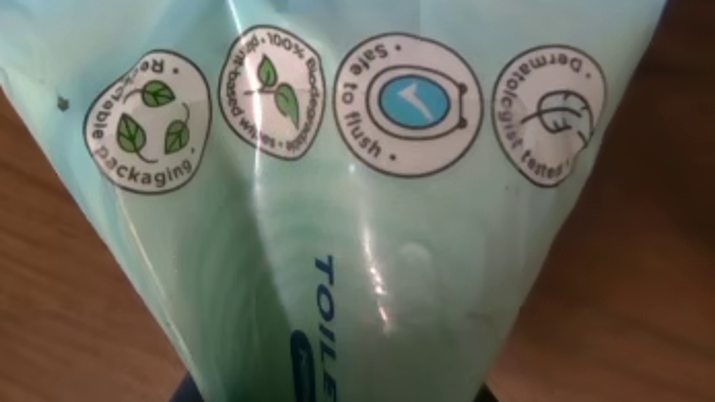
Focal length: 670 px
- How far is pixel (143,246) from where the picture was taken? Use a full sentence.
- Pixel (143,246) sits 3 in from the camera.
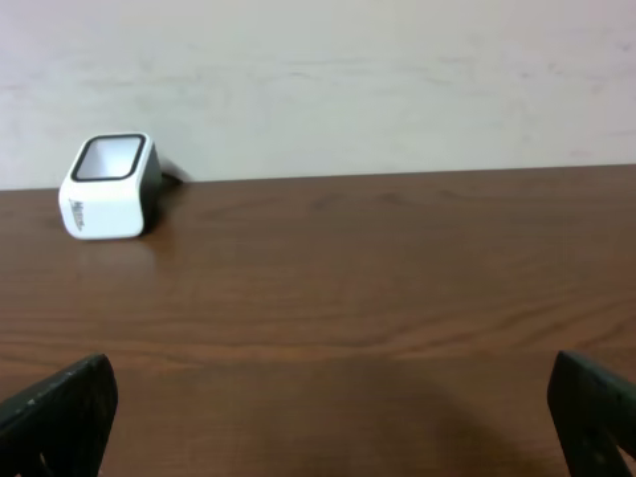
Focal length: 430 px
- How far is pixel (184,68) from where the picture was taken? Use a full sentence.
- Pixel (184,68) sits 21 in from the camera.
